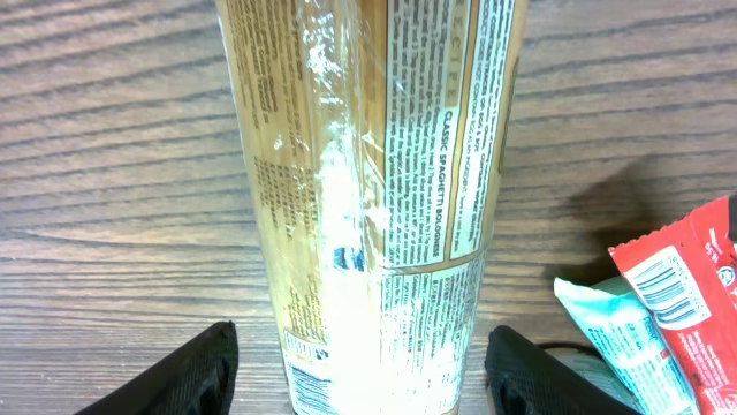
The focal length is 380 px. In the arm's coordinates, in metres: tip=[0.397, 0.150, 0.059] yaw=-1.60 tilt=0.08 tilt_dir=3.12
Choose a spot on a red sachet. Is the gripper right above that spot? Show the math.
Red sachet: at (676, 264)
Going straight down, the gripper lands at: (365, 269)
Offset right in the picture ≈ 0.095 m
Offset up in the picture ≈ 0.006 m
Picture right, in the arm's axes = (cos(yaw), sin(yaw)) = (cos(-1.60), sin(-1.60)) = (-0.029, -1.000)
Picture up, in the arm's axes = (-sin(yaw), cos(yaw)) = (1.000, -0.029)
Move = offset right × picture right + offset up × picture up = 0.095 × (-0.029, -1.000) + 0.006 × (1.000, -0.029) = (0.003, -0.095) m
Target = tip + move = (0.397, 0.150) + (0.003, -0.095) = (0.400, 0.055) m
Distance to move = √(0.003² + (-0.095)²) = 0.095 m
Lined up (within 0.02 m)? 0.095 ≥ 0.02, so no
